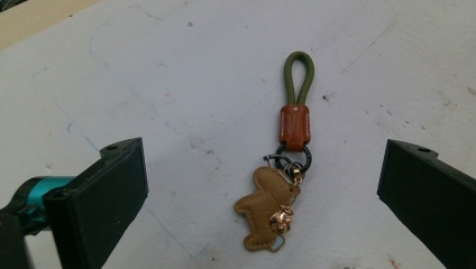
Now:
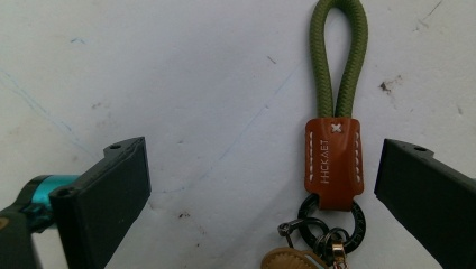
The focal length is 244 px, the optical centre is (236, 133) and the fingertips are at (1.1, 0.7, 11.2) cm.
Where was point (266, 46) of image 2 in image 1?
[261, 74]
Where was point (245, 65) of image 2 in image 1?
[249, 82]
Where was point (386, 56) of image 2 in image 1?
[326, 84]
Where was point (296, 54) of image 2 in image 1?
[277, 79]
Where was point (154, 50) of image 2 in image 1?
[200, 72]
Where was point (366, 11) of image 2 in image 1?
[315, 62]
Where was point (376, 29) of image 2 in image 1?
[320, 71]
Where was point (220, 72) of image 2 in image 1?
[235, 84]
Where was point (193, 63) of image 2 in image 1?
[221, 79]
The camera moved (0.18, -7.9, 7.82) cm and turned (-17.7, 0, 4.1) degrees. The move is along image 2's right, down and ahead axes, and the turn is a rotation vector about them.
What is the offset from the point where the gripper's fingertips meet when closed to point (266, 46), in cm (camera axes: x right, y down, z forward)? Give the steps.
Same point in image 1: (261, 74)
Lens distortion: small
Without the rotation = (261, 74) rotated by (17.7, 0, -4.1) degrees = (257, -17)
Parallax in y = -17 - 46 = -63 px
Pixels from centre = -17 - 133 = -150 px
Depth = (focal length · move down - pixels from centre · move ahead) / parallax = (244 · (-7.9) - (-150) · 7.82) / (-63) = (-1927.6 - (-1173)) / (-63) = -754.6 / (-63) = 12.0 cm
Right of the camera = (x - centre x) · depth / focal length = (266 - 236) · 12.0 / 244 = 1.5 cm
Down from the camera = (y - centre y) · depth / focal length = (46 - 133) · 12.0 / 244 = -4.3 cm
Offset = (right, down, depth) - fingertips = (1.5, -4.3, 12.0) - (1.1, 0.7, 11.2) = (0.4, -5.0, 0.8) cm
Is that point where the fingertips would close? no
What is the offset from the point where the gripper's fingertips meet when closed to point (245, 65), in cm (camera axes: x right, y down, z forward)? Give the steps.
Same point in image 1: (249, 82)
Lens distortion: small
Without the rotation = (249, 82) rotated by (17.7, 0, -4.1) degrees = (244, -6)
Parallax in y = -6 - 65 = -71 px
Pixels from centre = -6 - 133 = -139 px
Depth = (focal length · move down - pixels from centre · move ahead) / parallax = (244 · (-7.9) - (-139) · 7.82) / (-71) = (-1927.6 - (-1086.98)) / (-71) = -840.62 / (-71) = 11.8 cm
Right of the camera = (x - centre x) · depth / focal length = (245 - 236) · 11.8 / 244 = 0.4 cm
Down from the camera = (y - centre y) · depth / focal length = (65 - 133) · 11.8 / 244 = -3.3 cm
Offset = (right, down, depth) - fingertips = (0.4, -3.3, 11.8) - (1.1, 0.7, 11.2) = (-0.7, -4.0, 0.6) cm
Is that point where the fingertips would close? no
